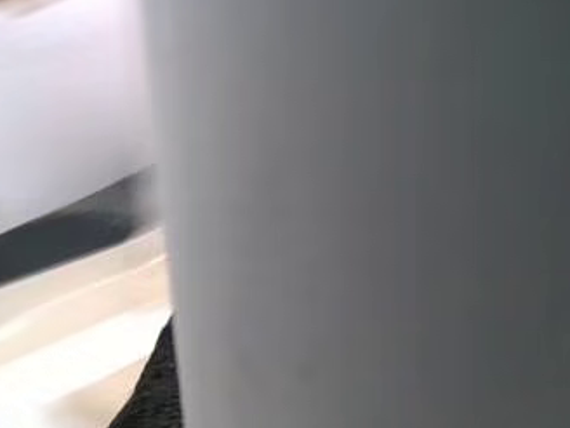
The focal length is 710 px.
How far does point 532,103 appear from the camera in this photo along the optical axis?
1.54 inches

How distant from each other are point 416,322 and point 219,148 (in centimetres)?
1.8

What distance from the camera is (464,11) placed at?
39mm

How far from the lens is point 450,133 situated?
41 millimetres

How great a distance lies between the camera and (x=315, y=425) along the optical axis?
0.05m

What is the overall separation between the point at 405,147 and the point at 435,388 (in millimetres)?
17

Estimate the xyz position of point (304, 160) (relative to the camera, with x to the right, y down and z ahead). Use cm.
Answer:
(0.1, -0.3, 4.6)

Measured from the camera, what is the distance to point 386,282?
0.04 metres

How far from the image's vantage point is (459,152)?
0.134 ft

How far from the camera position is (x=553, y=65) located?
39 mm

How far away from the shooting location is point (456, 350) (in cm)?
4.5

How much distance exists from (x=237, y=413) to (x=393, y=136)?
0.03 metres

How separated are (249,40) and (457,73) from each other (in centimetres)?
1.4

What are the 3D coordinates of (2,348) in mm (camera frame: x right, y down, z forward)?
(-141, 68, 354)

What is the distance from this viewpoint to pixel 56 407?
31.0 centimetres

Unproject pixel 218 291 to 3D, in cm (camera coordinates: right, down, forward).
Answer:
(-0.5, 0.6, 5.5)
